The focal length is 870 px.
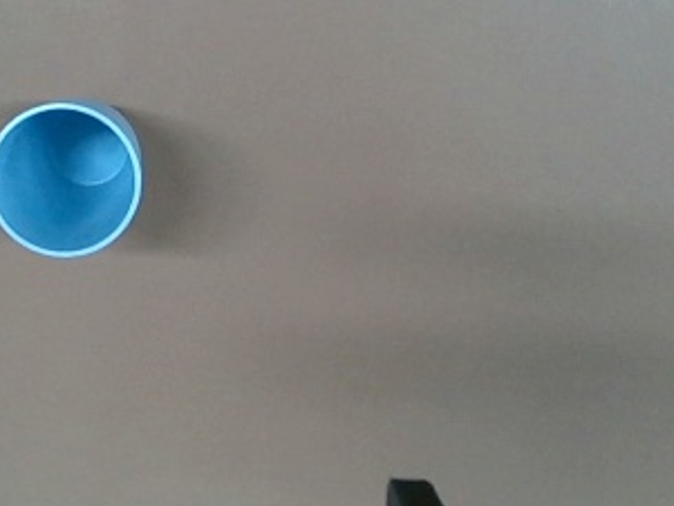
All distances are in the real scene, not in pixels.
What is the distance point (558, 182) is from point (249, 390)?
23.6cm

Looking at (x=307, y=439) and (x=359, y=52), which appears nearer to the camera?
(x=359, y=52)

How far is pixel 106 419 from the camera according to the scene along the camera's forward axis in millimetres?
567

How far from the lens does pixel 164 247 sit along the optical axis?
0.538 meters

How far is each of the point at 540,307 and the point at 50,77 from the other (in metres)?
0.342

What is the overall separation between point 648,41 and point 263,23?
0.760 feet

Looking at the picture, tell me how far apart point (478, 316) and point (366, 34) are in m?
0.195

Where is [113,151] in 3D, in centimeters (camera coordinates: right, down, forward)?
(-13.6, -6.2, 51.2)

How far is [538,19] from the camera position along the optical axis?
1.741ft

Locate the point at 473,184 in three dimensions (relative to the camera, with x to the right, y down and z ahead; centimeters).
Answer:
(8.3, -4.3, 55.5)

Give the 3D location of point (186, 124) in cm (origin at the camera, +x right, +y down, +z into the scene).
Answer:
(-9.1, -7.8, 51.8)

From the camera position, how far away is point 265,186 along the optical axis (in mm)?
536

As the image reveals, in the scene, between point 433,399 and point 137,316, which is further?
point 433,399

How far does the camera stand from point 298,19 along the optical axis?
1.671 feet

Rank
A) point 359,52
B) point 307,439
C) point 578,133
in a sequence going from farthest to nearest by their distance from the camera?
1. point 307,439
2. point 578,133
3. point 359,52

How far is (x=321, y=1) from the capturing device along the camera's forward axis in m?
0.508

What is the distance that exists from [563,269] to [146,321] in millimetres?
267

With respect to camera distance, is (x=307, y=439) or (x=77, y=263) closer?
(x=77, y=263)

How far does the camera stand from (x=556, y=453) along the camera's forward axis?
2.027 feet

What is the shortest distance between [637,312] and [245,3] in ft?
1.047

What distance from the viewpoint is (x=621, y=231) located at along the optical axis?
0.578 metres

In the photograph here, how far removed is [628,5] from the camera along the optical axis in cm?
53.6

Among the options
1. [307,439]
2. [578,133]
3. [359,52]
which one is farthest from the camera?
[307,439]
